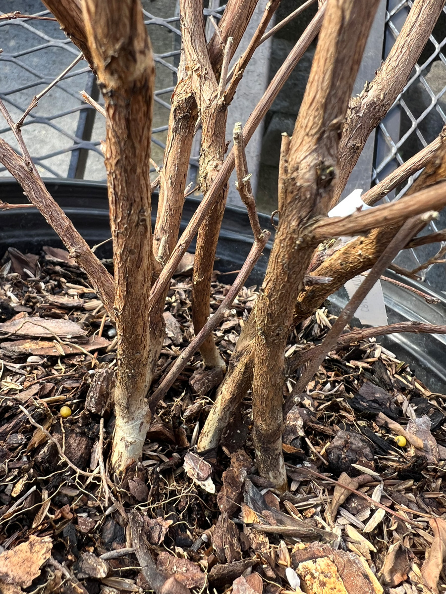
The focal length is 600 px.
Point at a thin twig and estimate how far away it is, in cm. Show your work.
Location: (231, 158)
Edge pixels: (150, 306), (324, 4)
Apparent span = √((324 − 150)² + (306 − 4)²) = 349 px
True span ≈ 11.8 cm
Distance = focal length × true span ÷ apparent span = 600 × 11.8 ÷ 349 = 20.3 cm
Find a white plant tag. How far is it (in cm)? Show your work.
Location: (374, 295)
Edge pixels: (347, 196), (373, 324)
Apparent span = √((373 − 347)² + (324 − 196)²) = 131 px
True span ≈ 5.3 cm
Distance = focal length × true span ÷ apparent span = 600 × 5.3 ÷ 131 = 24.3 cm
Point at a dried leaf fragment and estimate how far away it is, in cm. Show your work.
Location: (395, 565)
Edge pixels: (391, 586), (399, 541)
Apparent span = √((399 − 391)² + (586 − 541)²) = 46 px
True span ≈ 1.7 cm
Distance = focal length × true span ÷ apparent span = 600 × 1.7 ÷ 46 = 22.2 cm
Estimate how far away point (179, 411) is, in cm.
26.5
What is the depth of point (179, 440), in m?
0.253
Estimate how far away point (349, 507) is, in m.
0.244
